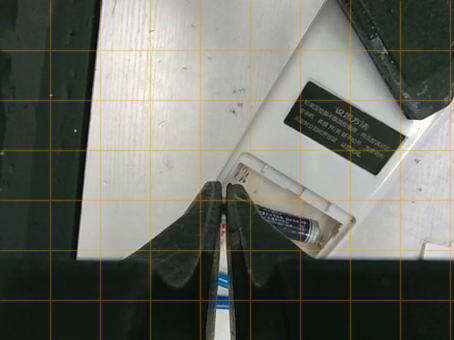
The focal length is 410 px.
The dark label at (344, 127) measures 0.6 inches across.
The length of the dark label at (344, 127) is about 1.4 inches.
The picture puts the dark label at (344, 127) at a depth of 5.2 inches.
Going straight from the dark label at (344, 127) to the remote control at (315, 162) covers 0.6 inches.
